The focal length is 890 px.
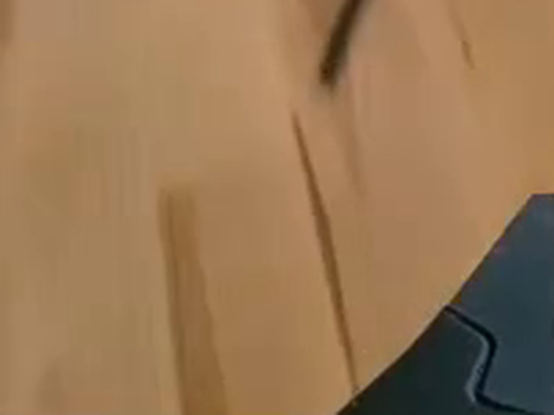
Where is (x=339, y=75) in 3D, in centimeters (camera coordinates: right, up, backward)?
(1.9, 4.0, -27.5)

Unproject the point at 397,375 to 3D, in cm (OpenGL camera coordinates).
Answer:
(0.9, -1.2, -6.6)

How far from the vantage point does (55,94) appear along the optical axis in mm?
314

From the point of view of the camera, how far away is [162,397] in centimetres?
25.2

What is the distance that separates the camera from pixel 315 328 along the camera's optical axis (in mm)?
243

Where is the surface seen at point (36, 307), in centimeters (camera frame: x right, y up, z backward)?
(-6.4, -2.7, -27.9)

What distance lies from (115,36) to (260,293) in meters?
0.113

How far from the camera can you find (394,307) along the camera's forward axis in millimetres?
237

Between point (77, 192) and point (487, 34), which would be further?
point (77, 192)

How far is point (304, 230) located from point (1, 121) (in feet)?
0.387

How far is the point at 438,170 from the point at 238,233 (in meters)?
0.059

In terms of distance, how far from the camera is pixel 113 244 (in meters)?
0.279

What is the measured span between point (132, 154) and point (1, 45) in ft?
0.255

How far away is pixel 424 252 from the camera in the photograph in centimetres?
23.9

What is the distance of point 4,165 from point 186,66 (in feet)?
0.208

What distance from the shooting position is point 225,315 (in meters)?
0.255

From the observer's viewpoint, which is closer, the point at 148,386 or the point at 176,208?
the point at 148,386

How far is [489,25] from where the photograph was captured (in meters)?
0.261

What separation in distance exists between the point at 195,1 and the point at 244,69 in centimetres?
3.7

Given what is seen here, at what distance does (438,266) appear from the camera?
236 mm

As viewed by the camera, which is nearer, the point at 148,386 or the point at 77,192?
the point at 148,386
